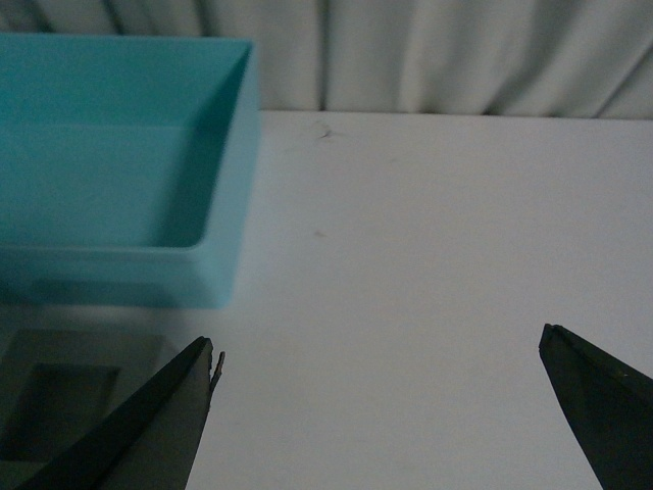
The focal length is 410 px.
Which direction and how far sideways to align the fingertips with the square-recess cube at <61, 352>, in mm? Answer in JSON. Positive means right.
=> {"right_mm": -166}
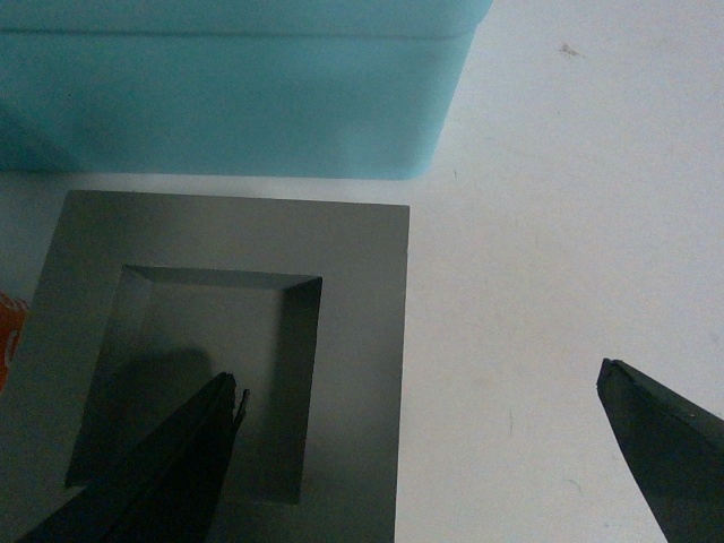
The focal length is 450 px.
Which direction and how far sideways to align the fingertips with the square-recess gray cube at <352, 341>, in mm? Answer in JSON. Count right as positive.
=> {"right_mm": -10}
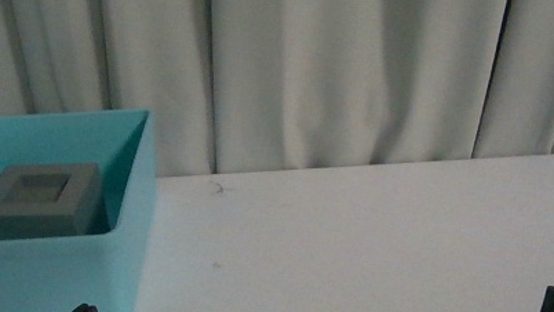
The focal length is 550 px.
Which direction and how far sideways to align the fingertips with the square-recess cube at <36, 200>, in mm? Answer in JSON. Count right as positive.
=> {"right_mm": -201}
